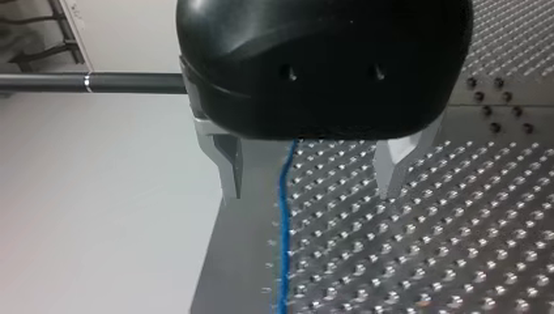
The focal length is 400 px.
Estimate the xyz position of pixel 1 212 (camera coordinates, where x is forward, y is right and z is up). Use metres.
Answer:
(1.337, -0.941, -0.145)

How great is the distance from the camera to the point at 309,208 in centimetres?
32.8

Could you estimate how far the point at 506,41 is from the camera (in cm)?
54.1

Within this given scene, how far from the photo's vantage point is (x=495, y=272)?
27.3 centimetres

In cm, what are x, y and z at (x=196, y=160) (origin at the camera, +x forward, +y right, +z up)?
(149.4, -31.9, 3.4)

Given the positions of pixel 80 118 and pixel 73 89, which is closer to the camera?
pixel 73 89

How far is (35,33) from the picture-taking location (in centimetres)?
197.8

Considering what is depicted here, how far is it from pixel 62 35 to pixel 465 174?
2.151 m

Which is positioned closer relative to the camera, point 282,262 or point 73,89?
point 282,262

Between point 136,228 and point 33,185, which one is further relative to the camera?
point 33,185

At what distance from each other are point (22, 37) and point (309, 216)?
2.165 m

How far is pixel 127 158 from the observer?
1519 millimetres

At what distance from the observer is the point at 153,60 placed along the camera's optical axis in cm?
177.8

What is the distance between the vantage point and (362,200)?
1.094ft

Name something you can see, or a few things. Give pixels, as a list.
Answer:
- blue cable (284, 216)

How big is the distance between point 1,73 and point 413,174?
0.616 metres

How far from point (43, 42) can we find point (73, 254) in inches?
52.88

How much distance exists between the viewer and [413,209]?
32.0cm
